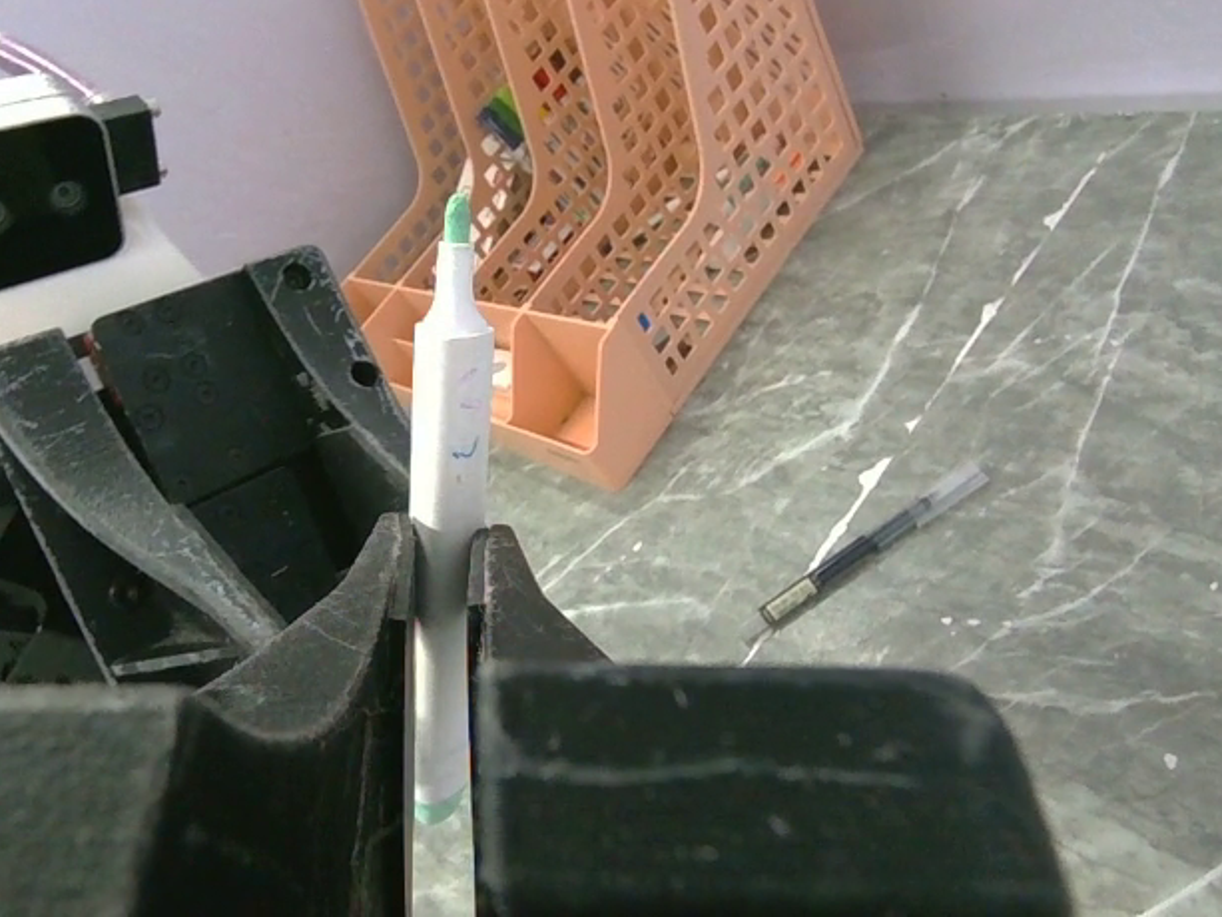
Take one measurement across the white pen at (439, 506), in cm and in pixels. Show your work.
Actual size ~ 1.2 cm
Edge pixels: (409, 505), (484, 509)
Size in pixels = sqrt((484 - 409)**2 + (509 - 505)**2) = 75 px
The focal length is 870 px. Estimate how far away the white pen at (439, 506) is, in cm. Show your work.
Distance from the camera = focal length * actual size / size in pixels = 870 * 1.2 / 75 = 13.9 cm
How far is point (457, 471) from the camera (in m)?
0.139
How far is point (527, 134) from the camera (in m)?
0.651
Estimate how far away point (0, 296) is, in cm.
21.0
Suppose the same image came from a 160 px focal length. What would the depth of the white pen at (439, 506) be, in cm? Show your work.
Distance from the camera = focal length * actual size / size in pixels = 160 * 1.2 / 75 = 2.6 cm
